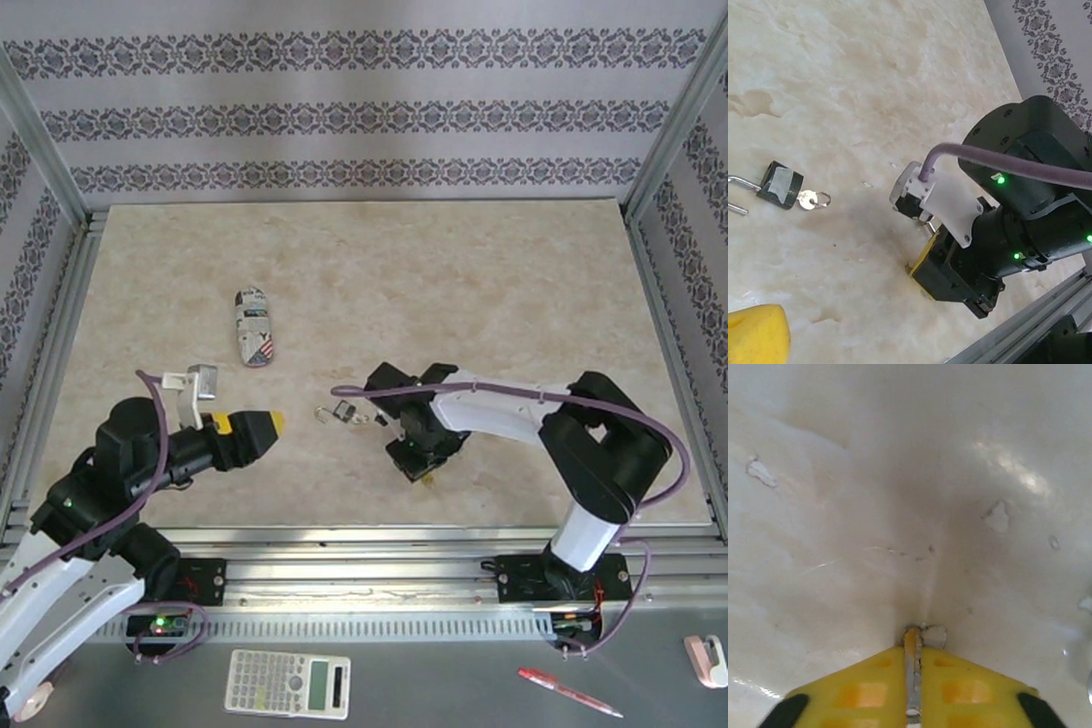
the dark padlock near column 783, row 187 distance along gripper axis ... 20.8 cm
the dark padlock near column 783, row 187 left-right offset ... left 13.1 cm
